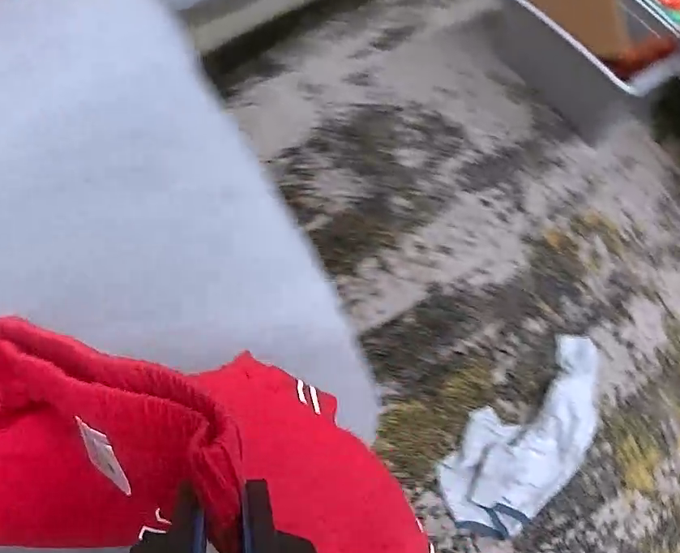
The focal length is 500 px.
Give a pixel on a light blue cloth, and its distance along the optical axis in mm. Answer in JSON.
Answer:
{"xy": [528, 443], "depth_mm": 680}

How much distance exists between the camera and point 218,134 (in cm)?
46.1

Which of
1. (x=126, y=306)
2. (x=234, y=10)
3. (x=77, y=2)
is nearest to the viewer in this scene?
(x=126, y=306)

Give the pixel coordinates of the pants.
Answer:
(74, 443)

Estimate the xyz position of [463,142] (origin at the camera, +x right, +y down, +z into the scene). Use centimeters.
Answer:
(23.9, -25.4, 90.9)

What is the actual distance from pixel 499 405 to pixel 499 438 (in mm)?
51

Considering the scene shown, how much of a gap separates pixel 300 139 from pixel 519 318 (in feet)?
1.68

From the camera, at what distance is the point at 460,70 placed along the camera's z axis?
969mm

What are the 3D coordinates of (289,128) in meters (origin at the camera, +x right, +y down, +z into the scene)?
(-0.087, -0.292, 0.960)

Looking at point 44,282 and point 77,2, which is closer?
point 44,282

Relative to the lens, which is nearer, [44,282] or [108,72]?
[44,282]

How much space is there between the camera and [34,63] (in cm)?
50.7

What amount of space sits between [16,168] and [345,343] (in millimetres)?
378

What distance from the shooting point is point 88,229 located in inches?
15.94

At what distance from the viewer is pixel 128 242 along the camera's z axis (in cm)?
39.9

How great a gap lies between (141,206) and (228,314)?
0.426 feet

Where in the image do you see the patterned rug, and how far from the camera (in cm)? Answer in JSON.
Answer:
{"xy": [505, 224], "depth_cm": 84.6}

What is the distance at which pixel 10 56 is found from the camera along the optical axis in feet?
1.72

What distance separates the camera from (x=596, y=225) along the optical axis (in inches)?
32.68

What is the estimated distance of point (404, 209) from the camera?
0.87 meters
